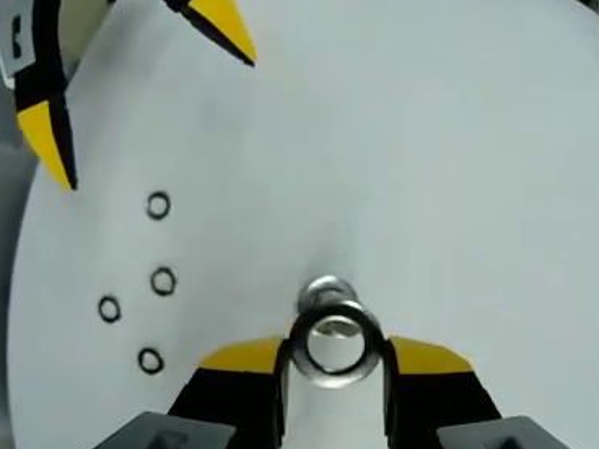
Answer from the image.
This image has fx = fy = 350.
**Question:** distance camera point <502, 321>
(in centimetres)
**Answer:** 22

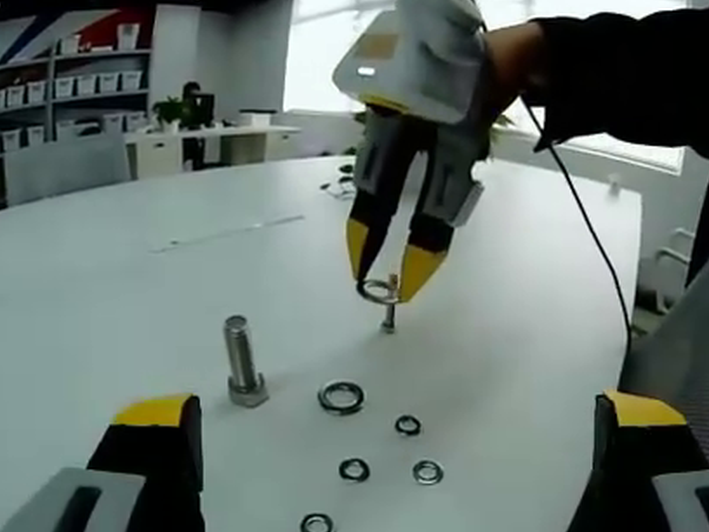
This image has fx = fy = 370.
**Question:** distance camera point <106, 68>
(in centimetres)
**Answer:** 389

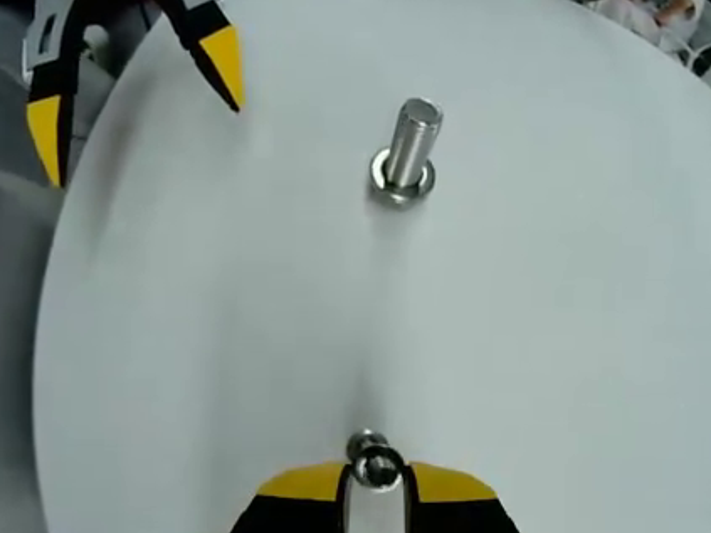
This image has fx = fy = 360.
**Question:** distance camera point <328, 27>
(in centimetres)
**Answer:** 26

